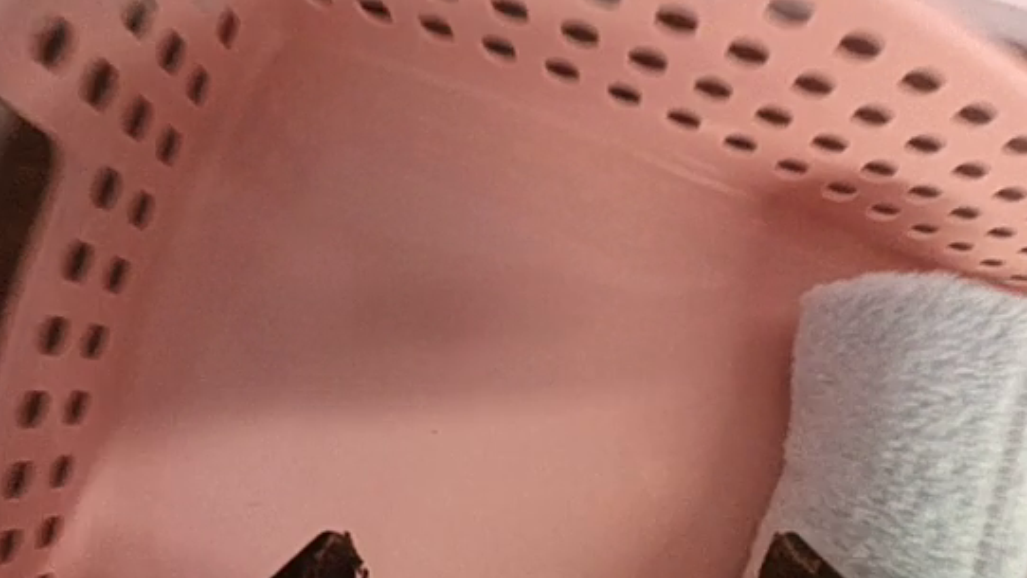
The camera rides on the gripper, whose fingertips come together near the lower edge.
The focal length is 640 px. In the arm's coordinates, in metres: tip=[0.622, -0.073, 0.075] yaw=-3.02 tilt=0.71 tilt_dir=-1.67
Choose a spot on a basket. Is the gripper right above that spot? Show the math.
Basket: pixel (465, 137)
Where the gripper would land: (516, 520)
Offset right in the image: about -0.015 m
Offset up in the image: about 0.094 m
Image right, in the arm's axes = (cos(yaw), sin(yaw)) = (cos(-3.02), sin(-3.02)) = (-0.993, -0.121)
Image up, in the arm's axes = (-sin(yaw), cos(yaw)) = (0.121, -0.993)
Move = offset right * image right + offset up * image up = -0.015 * (-0.993, -0.121) + 0.094 * (0.121, -0.993) = (0.026, -0.092) m
New position = tip + move = (0.622, -0.073) + (0.026, -0.092) = (0.648, -0.165) m
Length of the move = sqrt(0.026^2 + (-0.092)^2) = 0.096 m
Lined up (within 0.02 m)? 0.096 >= 0.02, so no
